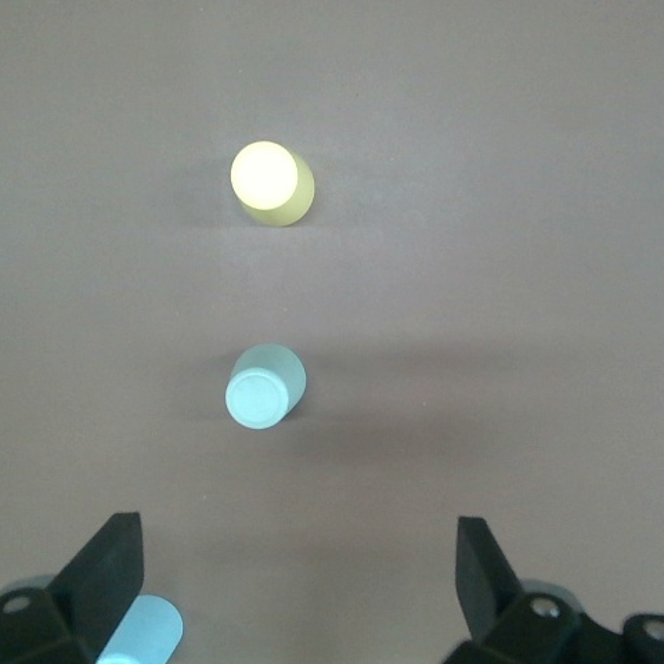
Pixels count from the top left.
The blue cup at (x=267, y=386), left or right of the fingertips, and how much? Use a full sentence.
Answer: The lateral move that lines the hand up with the blue cup at (x=267, y=386) is 2.0 in left.
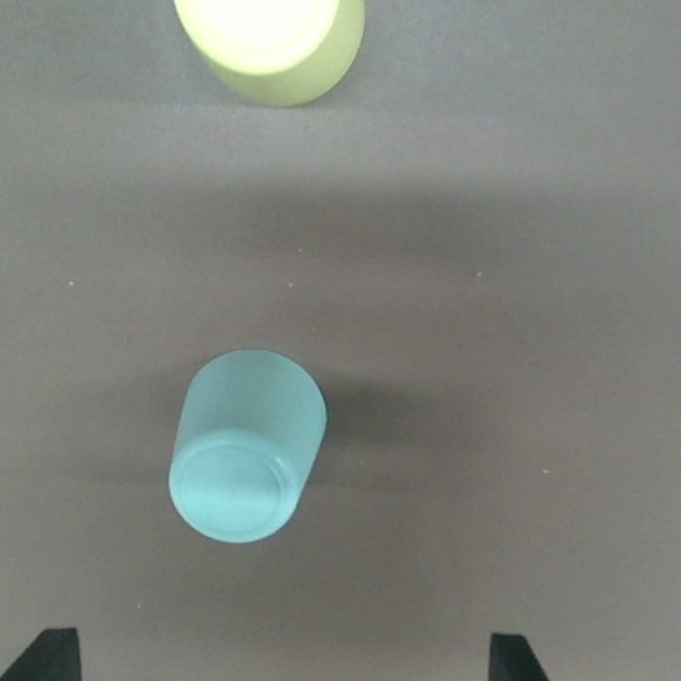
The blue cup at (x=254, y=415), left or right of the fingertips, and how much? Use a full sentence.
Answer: The lateral move that lines the hand up with the blue cup at (x=254, y=415) is 1.0 in left.
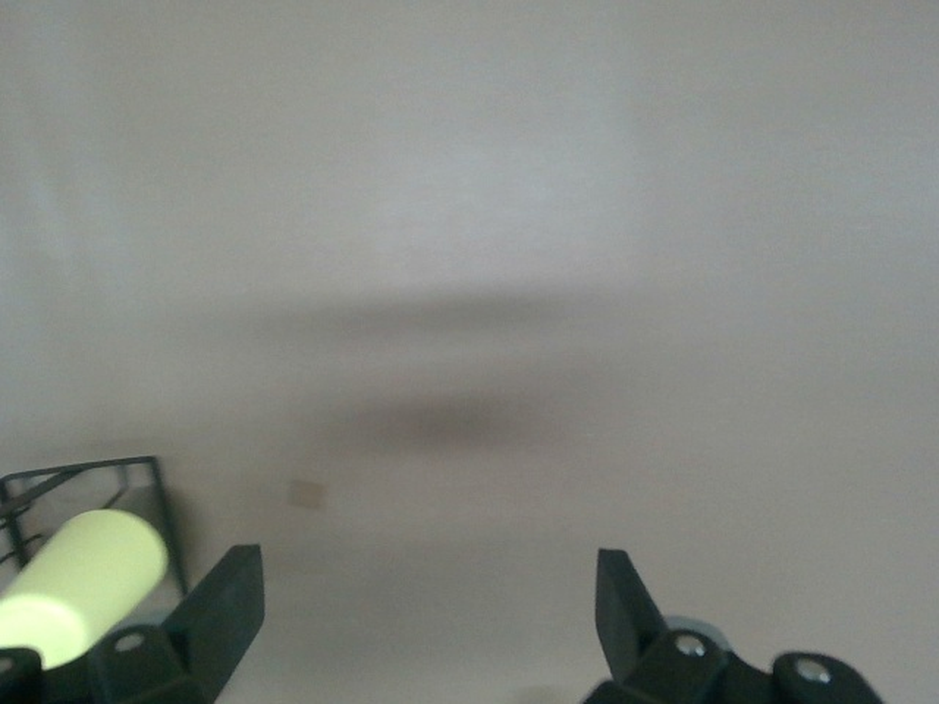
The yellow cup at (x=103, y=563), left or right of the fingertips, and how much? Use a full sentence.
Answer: The lateral move that lines the hand up with the yellow cup at (x=103, y=563) is 8.9 in left.
